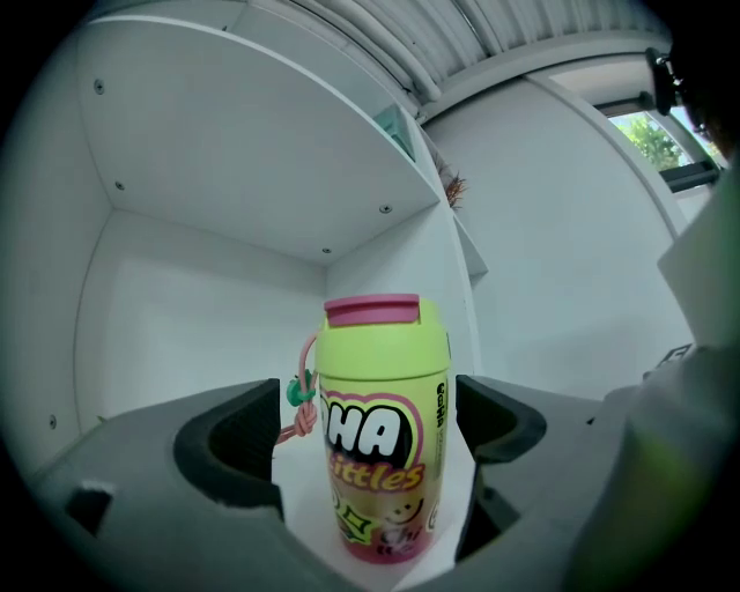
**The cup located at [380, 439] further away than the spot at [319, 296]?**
no

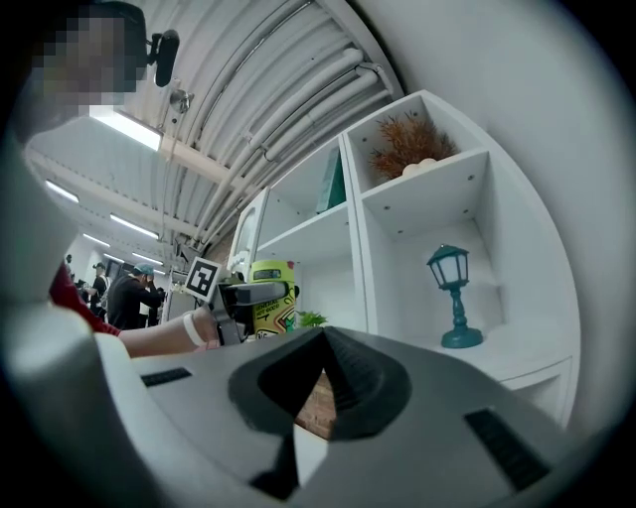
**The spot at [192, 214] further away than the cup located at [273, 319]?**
yes

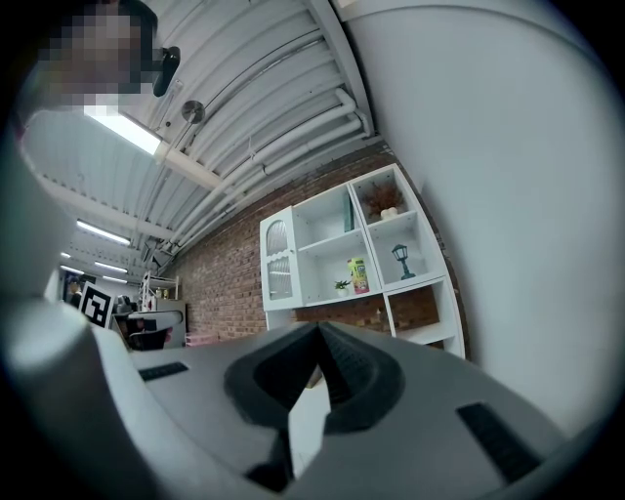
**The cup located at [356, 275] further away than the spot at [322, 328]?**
yes

